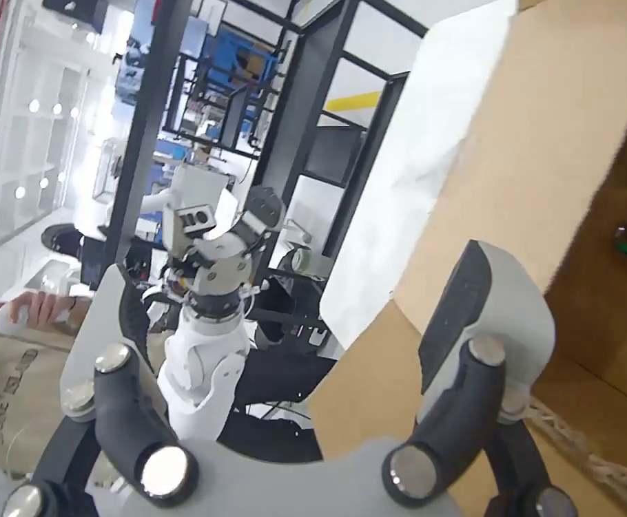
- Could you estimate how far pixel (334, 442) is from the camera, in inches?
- roughly 10.2 in
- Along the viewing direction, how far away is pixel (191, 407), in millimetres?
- roughly 438 mm
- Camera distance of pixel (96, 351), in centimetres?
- roughly 8.4 cm
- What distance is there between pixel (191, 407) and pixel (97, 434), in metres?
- roughly 0.420 m
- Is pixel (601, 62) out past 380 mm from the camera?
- nope
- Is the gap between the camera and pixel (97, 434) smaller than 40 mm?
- nope
